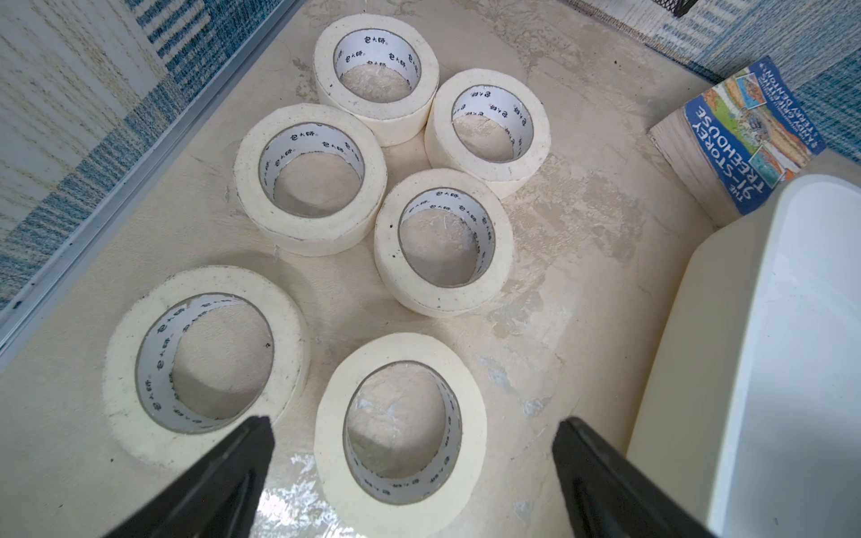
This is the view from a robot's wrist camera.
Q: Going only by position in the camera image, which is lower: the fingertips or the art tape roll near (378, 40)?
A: the fingertips
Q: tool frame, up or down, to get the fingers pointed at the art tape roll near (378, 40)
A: up
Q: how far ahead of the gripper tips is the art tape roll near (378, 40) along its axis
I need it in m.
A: 0.292
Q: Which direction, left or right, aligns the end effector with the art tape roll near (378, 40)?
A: left
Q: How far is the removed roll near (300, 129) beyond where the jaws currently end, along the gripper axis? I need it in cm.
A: 20.6
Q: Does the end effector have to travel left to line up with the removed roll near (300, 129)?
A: yes
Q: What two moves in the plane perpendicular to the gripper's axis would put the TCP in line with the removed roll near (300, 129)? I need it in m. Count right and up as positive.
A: (-0.098, 0.067)
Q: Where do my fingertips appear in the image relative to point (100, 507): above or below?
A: above
